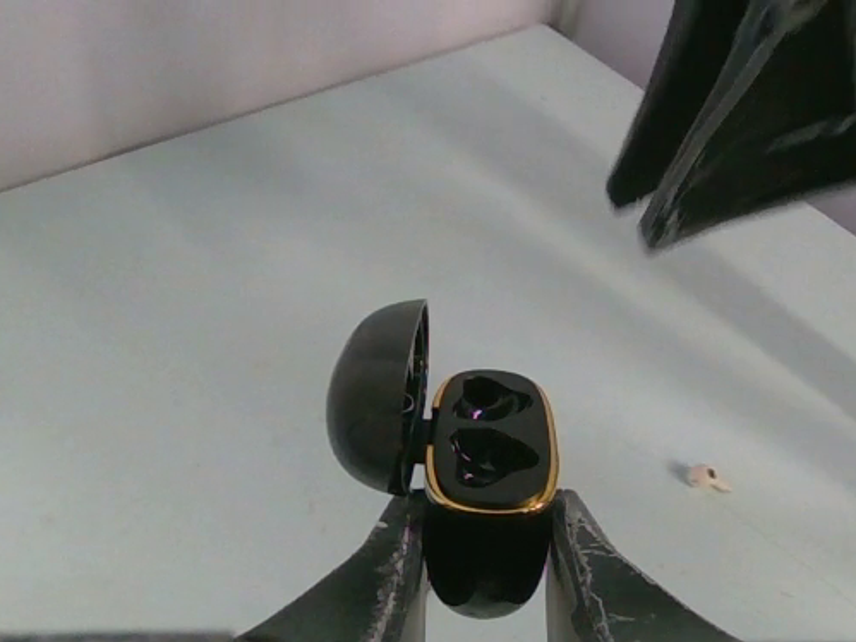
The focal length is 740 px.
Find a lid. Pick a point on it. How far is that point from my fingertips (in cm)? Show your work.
Where the fingertips would meet: pixel (496, 507), depth ≈ 14.9 cm
Lid: pixel (379, 373), depth ≈ 11.8 cm
Ahead = object depth − fingertip depth = 11.8 − 14.9 = -3.1 cm
Right of the fingertips ≈ -1.8 cm
Down from the fingertips ≈ -2.5 cm
Straight-line distance = √(ahead² + right² + down²) = √((-3.1)² + (-1.8)² + (-2.5)²) = 4.4 cm
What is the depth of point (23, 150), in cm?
45.6
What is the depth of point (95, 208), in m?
0.464
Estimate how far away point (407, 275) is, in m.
0.516
